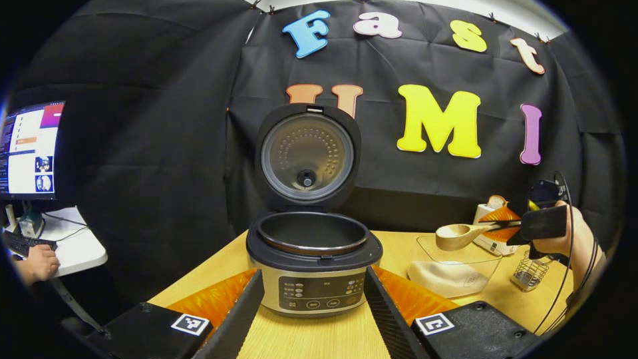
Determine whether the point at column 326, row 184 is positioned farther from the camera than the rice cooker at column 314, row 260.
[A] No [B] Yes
B
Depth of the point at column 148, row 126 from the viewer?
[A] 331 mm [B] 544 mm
B
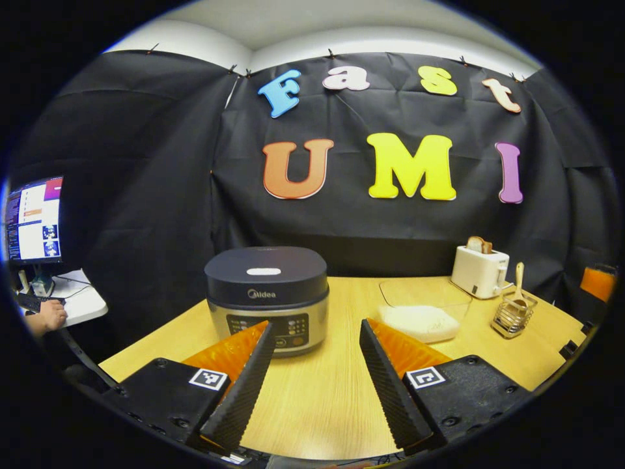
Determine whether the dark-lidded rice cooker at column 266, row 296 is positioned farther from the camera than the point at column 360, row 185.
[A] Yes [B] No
B
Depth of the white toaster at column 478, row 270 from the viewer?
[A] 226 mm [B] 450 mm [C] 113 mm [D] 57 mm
B
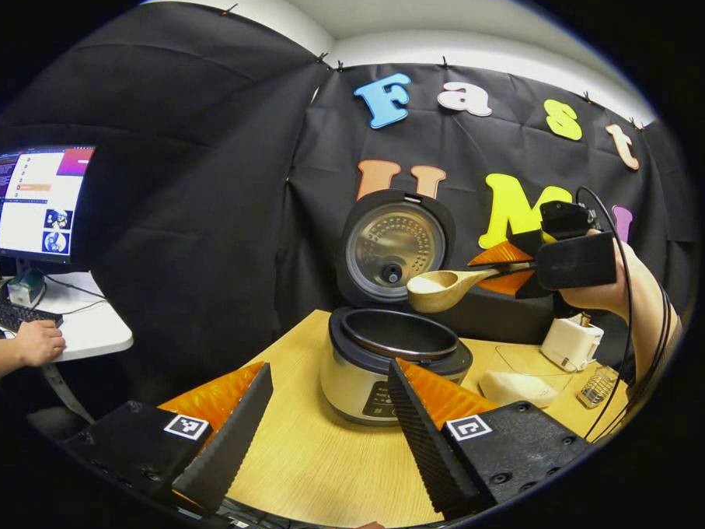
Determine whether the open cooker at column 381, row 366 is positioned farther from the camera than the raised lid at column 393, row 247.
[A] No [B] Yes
A
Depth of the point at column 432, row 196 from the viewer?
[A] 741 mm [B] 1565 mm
A
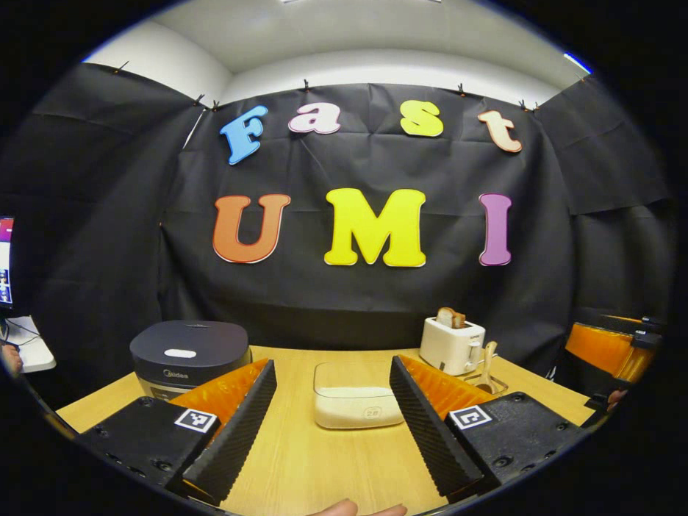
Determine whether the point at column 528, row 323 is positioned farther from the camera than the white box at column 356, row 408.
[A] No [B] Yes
B
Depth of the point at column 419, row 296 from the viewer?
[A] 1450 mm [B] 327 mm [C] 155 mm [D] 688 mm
D
